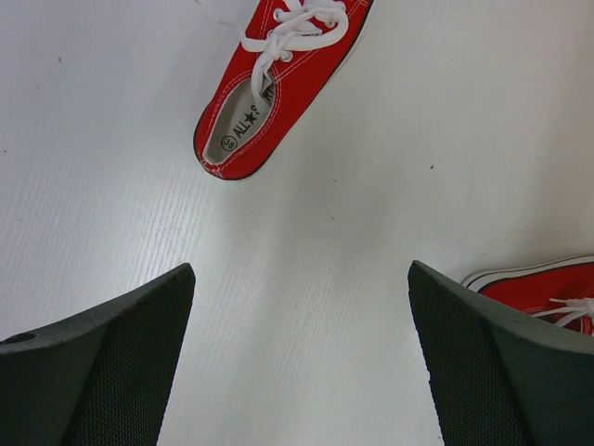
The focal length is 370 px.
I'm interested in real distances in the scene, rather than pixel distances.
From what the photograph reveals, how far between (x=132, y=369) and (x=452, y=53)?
0.380 m

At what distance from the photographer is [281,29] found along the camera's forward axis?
26.6cm

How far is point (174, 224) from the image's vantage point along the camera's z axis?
0.321m

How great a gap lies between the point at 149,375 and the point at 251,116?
0.212m

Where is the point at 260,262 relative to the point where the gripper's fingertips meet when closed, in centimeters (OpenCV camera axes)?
(-3.7, 1.7, 18.9)

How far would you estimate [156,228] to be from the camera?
31.9cm

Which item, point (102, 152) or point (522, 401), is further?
point (102, 152)

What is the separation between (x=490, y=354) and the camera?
0.083 metres

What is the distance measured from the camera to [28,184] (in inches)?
11.69

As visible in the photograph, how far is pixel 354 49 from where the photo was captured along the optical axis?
33.4 centimetres

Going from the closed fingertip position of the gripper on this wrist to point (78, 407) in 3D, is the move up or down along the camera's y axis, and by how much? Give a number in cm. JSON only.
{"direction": "down", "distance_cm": 1.9}

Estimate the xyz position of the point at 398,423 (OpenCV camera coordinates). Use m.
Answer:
(0.102, 0.210, 0.382)

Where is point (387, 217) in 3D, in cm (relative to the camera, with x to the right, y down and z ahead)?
(8.4, -0.6, 35.7)

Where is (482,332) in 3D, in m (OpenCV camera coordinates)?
(0.043, 0.026, 0.086)

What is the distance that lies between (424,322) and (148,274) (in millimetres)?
264

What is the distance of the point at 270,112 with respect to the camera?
0.269 m

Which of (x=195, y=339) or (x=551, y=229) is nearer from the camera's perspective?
(x=195, y=339)

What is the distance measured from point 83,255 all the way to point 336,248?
0.225 meters

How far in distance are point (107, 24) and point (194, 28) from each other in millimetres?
69

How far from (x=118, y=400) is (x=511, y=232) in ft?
1.311

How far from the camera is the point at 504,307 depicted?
0.095 meters

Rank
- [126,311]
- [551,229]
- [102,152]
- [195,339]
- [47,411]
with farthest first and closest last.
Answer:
[551,229] > [195,339] > [102,152] > [126,311] > [47,411]

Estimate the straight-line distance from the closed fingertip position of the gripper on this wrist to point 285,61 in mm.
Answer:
185

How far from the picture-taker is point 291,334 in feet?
1.151

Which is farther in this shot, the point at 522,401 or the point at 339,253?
the point at 339,253

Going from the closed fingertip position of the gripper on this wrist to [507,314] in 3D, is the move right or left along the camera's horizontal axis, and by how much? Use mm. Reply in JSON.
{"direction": "right", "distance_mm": 53}

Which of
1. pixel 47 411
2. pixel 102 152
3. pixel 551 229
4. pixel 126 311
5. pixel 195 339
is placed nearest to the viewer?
pixel 47 411
